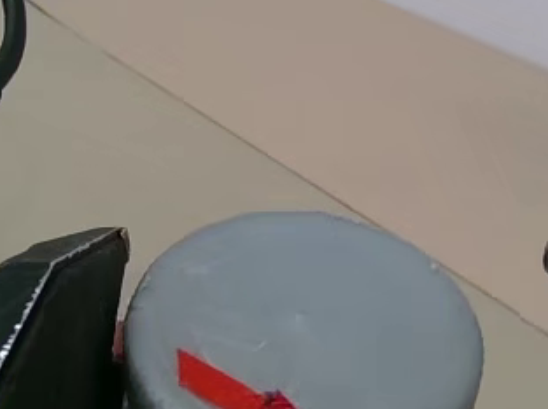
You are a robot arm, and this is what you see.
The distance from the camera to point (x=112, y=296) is 9.6 cm.
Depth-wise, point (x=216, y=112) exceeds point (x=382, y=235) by 38.8 cm.
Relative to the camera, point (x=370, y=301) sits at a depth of 9.0 cm.
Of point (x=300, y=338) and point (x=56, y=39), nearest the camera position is point (x=300, y=338).
